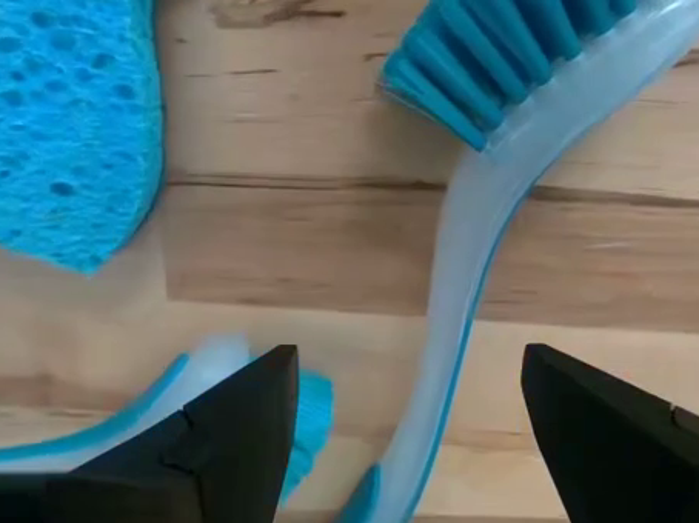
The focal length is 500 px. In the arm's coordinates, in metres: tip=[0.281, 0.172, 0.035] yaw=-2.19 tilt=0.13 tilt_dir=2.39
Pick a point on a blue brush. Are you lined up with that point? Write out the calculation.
Blue brush: pixel (485, 233)
Spot straight below the gripper: (410, 269)
Offset right in the image ≈ 0.020 m
Offset up in the image ≈ 0.013 m
Image right, in the arm's axes = (cos(yaw), sin(yaw)) = (cos(-2.19), sin(-2.19)) = (-0.580, -0.814)
Image up, in the arm's axes = (-sin(yaw), cos(yaw)) = (0.814, -0.580)
Move = offset right × image right + offset up × image up = 0.020 × (-0.580, -0.814) + 0.013 × (0.814, -0.580) = (-0.001, -0.024) m
Target = tip + move = (0.281, 0.172) + (-0.001, -0.024) = (0.280, 0.148) m
Distance to move = √((-0.001)² + (-0.024)²) = 0.024 m
Lined up (within 0.02 m)? 0.024 ≥ 0.02, so no
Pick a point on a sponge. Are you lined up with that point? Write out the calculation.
Sponge: pixel (16, 116)
Spot straight below the gripper: (410, 269)
Offset right in the image ≈ -0.090 m
Offset up in the image ≈ 0.047 m
Image right, in the arm's axes = (cos(yaw), sin(yaw)) = (cos(-2.19), sin(-2.19)) = (-0.580, -0.814)
Image up, in the arm's axes = (-sin(yaw), cos(yaw)) = (0.814, -0.580)
Move = offset right × image right + offset up × image up = -0.090 × (-0.580, -0.814) + 0.047 × (0.814, -0.580) = (0.090, 0.046) m
Target = tip + move = (0.281, 0.172) + (0.090, 0.046) = (0.371, 0.218) m
Distance to move = √(0.090² + 0.046²) = 0.101 m
Lined up (within 0.02 m)? 0.101 ≥ 0.02, so no
